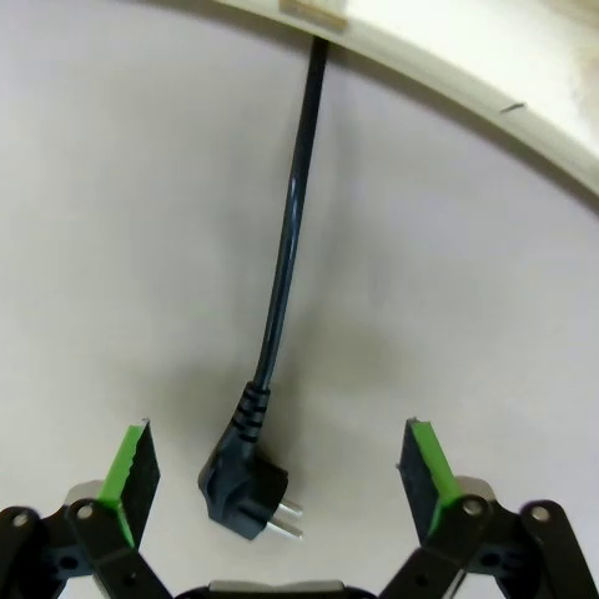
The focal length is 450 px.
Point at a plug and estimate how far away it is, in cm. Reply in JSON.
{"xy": [241, 486], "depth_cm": 17.9}
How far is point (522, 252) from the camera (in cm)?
17.5
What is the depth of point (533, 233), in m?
0.172
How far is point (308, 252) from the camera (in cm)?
18.2
